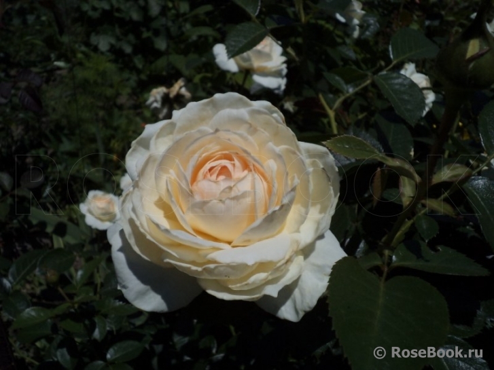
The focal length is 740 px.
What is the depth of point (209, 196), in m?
0.302
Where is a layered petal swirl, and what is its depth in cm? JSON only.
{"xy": [226, 211], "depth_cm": 29.2}
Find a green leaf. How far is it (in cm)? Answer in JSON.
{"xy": [436, 261], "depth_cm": 32.3}
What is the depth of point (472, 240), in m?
0.395
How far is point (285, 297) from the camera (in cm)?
30.3
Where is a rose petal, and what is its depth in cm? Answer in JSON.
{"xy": [255, 283], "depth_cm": 28.7}
